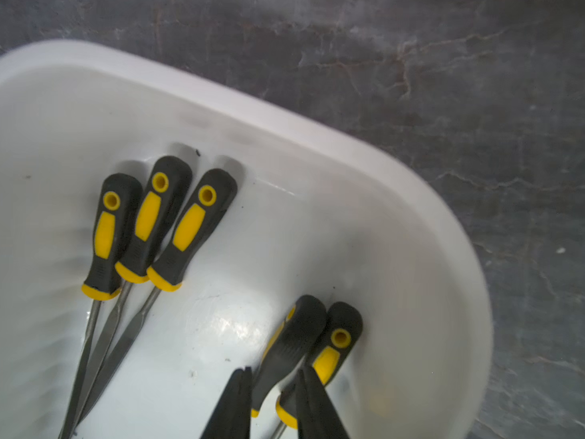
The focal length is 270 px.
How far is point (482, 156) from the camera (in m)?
0.12
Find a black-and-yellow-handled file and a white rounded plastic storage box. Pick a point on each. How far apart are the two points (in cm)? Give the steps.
Black-and-yellow-handled file: pixel (293, 339), depth ≈ 11.8 cm
White rounded plastic storage box: pixel (336, 227), depth ≈ 12.3 cm
Gap across the image ≈ 5.0 cm
Depth gap = 12.3 − 11.8 = 0.5 cm
Distance = √(gap across the image² + depth gap²) = √(5.0² + 0.5²) = 5.0 cm
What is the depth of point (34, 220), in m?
0.10
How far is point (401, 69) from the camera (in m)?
0.12
